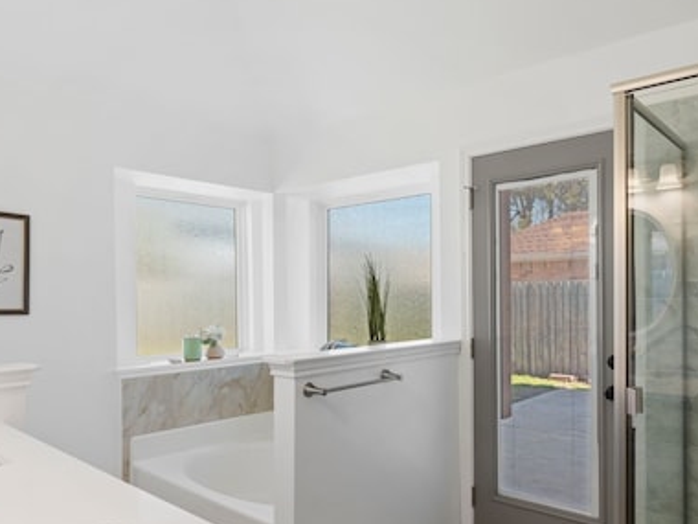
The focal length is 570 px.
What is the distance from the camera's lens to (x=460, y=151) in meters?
2.76

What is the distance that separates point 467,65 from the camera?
2618mm

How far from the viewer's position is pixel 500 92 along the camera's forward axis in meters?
2.62

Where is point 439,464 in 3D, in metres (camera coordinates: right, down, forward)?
(0.43, 0.96, 2.58)

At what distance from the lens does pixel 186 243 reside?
142 inches

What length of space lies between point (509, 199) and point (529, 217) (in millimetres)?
139

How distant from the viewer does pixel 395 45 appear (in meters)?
2.68

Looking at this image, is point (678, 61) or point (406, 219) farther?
point (406, 219)

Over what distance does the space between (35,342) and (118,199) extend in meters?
0.83

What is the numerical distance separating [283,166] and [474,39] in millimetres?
1570

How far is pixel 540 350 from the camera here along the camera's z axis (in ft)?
8.04

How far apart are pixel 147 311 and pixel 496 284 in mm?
1978

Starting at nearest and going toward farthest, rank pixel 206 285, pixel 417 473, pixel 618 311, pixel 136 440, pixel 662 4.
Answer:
pixel 618 311 < pixel 662 4 < pixel 417 473 < pixel 136 440 < pixel 206 285

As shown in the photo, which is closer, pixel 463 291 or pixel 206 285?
pixel 463 291

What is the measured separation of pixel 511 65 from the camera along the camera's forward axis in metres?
2.53

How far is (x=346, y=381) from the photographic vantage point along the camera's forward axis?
2168mm

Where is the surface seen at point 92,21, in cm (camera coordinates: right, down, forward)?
(-109, -102, 268)

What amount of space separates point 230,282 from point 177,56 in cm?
140

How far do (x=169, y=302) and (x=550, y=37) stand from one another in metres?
2.48

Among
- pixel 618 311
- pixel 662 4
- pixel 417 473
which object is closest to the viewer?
pixel 618 311

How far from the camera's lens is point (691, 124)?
1679 millimetres

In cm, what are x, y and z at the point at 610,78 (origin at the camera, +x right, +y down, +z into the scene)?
(107, -74, 226)

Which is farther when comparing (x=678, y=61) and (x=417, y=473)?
(x=417, y=473)
